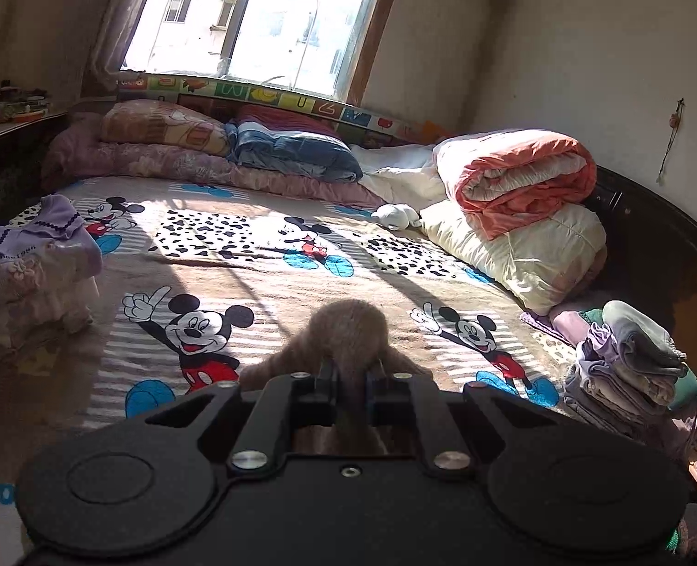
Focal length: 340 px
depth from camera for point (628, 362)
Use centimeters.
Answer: Point (628, 362) appears at a camera distance of 48.3cm.
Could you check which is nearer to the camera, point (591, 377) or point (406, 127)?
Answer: In the depth comparison of point (591, 377) and point (406, 127), the closer one is point (591, 377).
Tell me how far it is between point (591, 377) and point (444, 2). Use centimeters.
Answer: distance from point (591, 377) to point (444, 2) is roughly 205.6cm
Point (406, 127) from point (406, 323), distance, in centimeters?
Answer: The distance separating point (406, 127) and point (406, 323) is roughly 147.2cm.
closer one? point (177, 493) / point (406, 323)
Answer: Of point (177, 493) and point (406, 323), the lower depth value goes to point (177, 493).
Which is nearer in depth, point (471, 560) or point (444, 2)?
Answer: In the depth comparison of point (471, 560) and point (444, 2), the closer one is point (471, 560).
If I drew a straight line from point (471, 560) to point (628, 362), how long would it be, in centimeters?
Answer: The estimated distance from point (628, 362) to point (471, 560) is 69.3cm.
